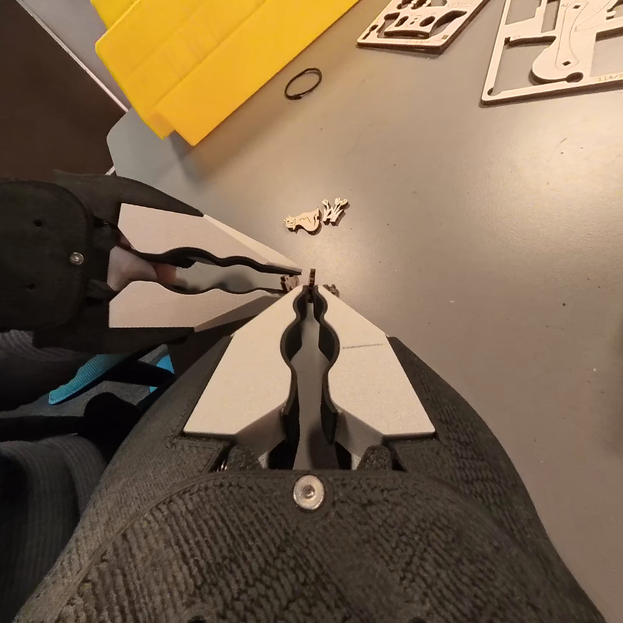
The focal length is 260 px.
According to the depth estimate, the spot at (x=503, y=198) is 14.5 cm from the camera.
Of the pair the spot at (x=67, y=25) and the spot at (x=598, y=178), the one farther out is the spot at (x=67, y=25).
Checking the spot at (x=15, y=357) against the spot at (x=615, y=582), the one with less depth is the spot at (x=615, y=582).
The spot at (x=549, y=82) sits 15.5 cm from the camera.
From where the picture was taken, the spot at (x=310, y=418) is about 14.7 cm away.
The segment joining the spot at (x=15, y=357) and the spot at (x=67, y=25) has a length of 267.8 cm.
